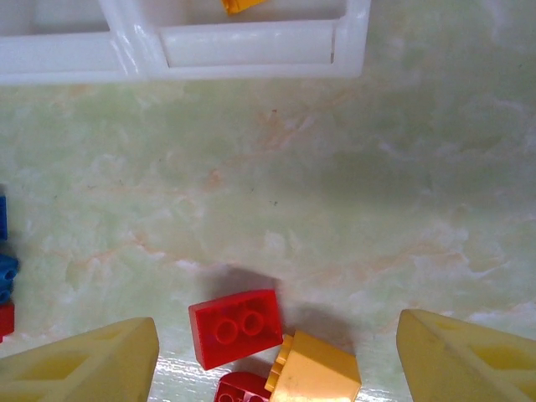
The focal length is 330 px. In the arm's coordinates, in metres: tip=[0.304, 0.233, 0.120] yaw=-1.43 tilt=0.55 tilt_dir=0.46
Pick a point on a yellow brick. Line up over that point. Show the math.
Yellow brick: pixel (315, 377)
Where the gripper would land: (309, 275)
Gap right in the image ≈ 0.003 m
Gap up in the image ≈ -0.047 m
Image right, in the arm's axes = (cos(yaw), sin(yaw)) = (cos(-1.43), sin(-1.43)) = (0.140, -0.990)
Image up, in the arm's axes = (-sin(yaw), cos(yaw)) = (0.990, 0.140)
Move = gap right × image right + gap up × image up = 0.003 × (0.140, -0.990) + (-0.047) × (0.990, 0.140) = (-0.046, -0.010) m
Target = tip + move = (0.304, 0.233) + (-0.046, -0.010) = (0.258, 0.223) m
Length of the move = √((-0.046)² + (-0.010)²) = 0.047 m
Lined up before the move (within 0.02 m)? 0.047 ≥ 0.02, so no
